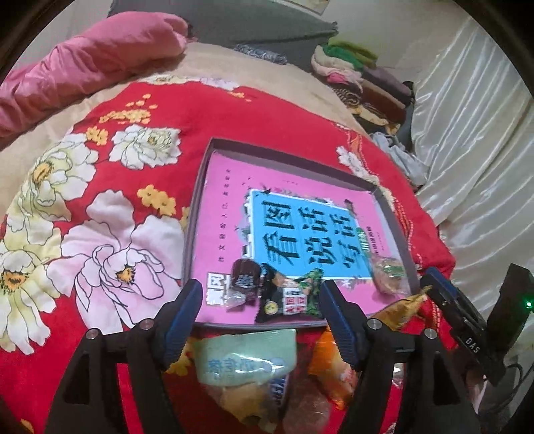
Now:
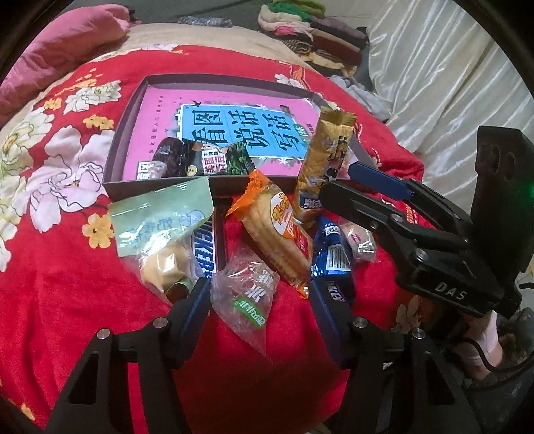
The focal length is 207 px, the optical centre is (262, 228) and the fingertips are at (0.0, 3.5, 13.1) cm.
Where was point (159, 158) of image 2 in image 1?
[240, 290]
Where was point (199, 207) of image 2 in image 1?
[282, 356]
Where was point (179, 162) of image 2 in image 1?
[259, 295]
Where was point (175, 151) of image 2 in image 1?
[256, 284]
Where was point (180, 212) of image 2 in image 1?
[264, 356]
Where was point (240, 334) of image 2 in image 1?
out of view
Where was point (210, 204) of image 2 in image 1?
[293, 355]
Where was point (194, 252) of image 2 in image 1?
[269, 387]
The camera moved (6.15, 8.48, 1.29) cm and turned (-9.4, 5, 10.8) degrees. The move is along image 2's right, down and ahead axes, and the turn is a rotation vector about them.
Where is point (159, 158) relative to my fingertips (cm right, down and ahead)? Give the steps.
Same point in image 1: (240, 290)
Lens distortion: too large to triangulate
Depth by eye ≈ 15.0 cm
Right of the camera ≈ -8.7 cm
Down from the camera ≈ -5.8 cm
Offset = (right, down, depth) - fingertips = (-8.7, -5.8, 15.0) - (0.0, 3.5, 13.1) = (-8.7, -9.3, 1.9) cm
Is that point where the fingertips would close? no
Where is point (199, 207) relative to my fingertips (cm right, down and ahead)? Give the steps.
Same point in image 1: (282, 356)
Lens distortion: too large to triangulate
Depth by eye ≈ 13.4 cm
Right of the camera ≈ -4.3 cm
Down from the camera ≈ -1.4 cm
Offset = (right, down, depth) - fingertips = (-4.3, -1.4, 13.4) - (0.0, 3.5, 13.1) = (-4.3, -4.9, 0.3) cm
Is that point where the fingertips would close? no
